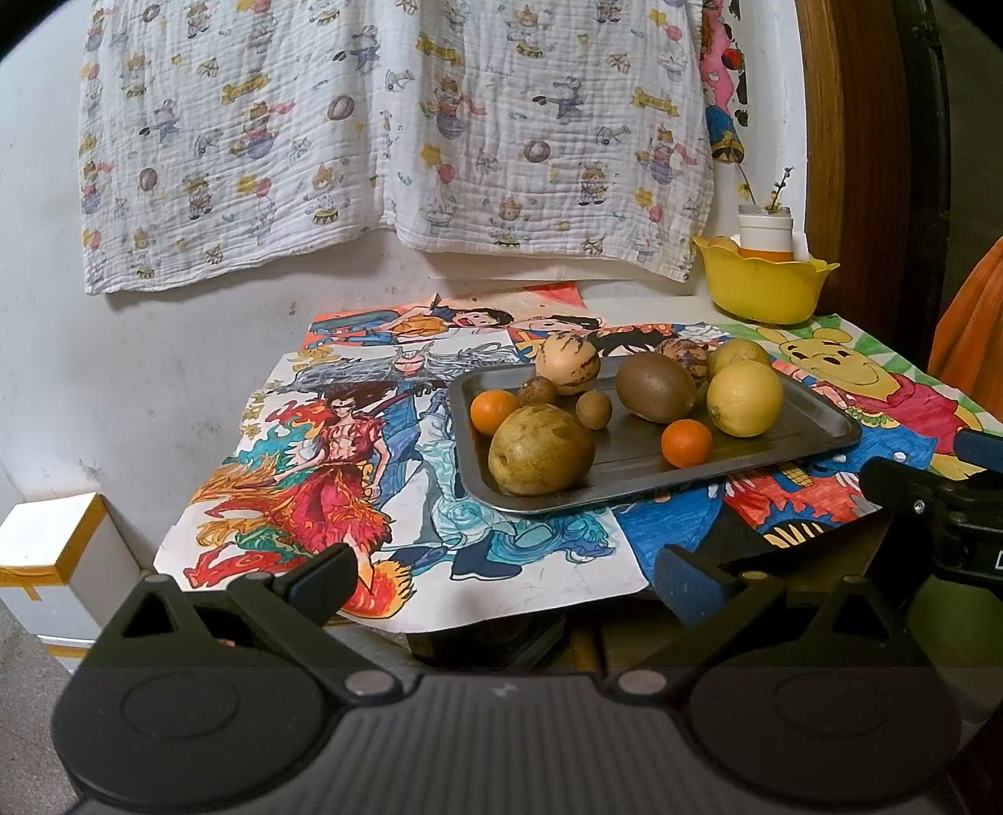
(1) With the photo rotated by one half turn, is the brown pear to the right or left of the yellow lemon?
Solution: right
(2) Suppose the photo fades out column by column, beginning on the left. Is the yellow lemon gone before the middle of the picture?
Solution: no
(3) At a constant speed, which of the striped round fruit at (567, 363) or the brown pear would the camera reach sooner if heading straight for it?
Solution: the brown pear
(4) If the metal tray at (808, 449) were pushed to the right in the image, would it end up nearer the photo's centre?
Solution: no
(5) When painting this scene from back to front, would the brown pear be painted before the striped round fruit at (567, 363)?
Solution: no
